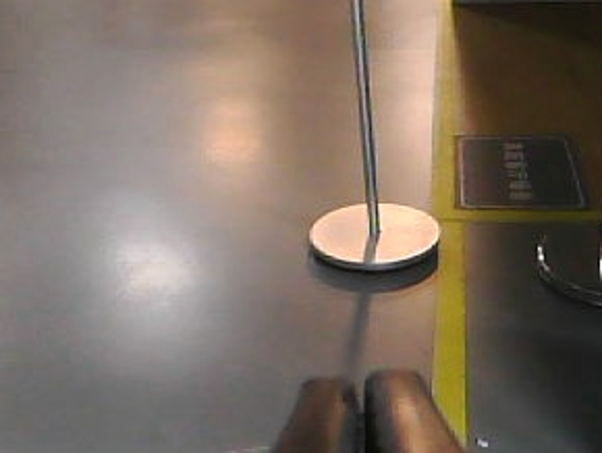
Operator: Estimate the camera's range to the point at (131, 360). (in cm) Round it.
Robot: 180 centimeters
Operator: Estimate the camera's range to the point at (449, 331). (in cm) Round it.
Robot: 180 centimeters
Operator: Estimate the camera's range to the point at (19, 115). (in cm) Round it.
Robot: 296 centimeters
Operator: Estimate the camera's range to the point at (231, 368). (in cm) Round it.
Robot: 175 centimeters
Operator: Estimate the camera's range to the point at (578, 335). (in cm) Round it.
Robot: 176 centimeters
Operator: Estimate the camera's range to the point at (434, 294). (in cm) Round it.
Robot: 192 centimeters
